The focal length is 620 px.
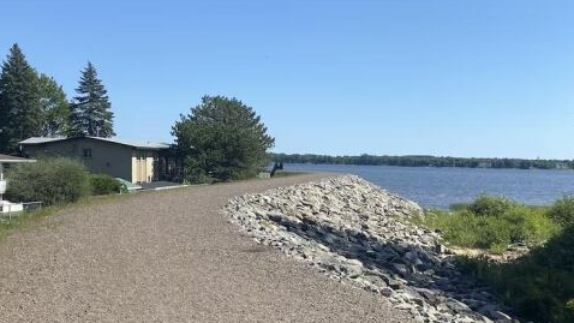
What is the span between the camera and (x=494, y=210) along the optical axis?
3237cm

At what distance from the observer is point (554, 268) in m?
16.8

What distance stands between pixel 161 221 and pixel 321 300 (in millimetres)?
8746

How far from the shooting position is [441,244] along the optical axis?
895 inches

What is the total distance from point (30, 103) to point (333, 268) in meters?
63.0

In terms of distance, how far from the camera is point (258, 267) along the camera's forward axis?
10723 millimetres

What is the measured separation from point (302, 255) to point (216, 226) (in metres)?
4.09

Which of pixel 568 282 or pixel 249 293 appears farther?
pixel 568 282

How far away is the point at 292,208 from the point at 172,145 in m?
29.3

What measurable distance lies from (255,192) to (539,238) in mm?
11804

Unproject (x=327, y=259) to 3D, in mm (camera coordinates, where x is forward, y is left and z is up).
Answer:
(11951, -777, -1901)

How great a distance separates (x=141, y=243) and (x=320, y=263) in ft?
13.0

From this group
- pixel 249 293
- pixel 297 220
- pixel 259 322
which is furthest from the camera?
pixel 297 220

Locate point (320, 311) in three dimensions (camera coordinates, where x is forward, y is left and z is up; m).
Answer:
(7.99, -0.43, -1.94)

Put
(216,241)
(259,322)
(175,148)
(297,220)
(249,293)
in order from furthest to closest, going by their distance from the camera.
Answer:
1. (175,148)
2. (297,220)
3. (216,241)
4. (249,293)
5. (259,322)

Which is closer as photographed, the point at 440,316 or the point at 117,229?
the point at 440,316

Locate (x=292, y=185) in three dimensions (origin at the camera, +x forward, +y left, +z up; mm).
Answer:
(34238, -323, -1323)

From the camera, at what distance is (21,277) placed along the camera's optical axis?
980 cm

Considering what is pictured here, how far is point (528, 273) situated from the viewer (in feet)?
50.3

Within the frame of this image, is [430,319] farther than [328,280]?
No

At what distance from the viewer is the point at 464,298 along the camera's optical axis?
12.2 meters

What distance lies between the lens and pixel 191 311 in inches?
312

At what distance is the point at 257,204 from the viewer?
71.8ft
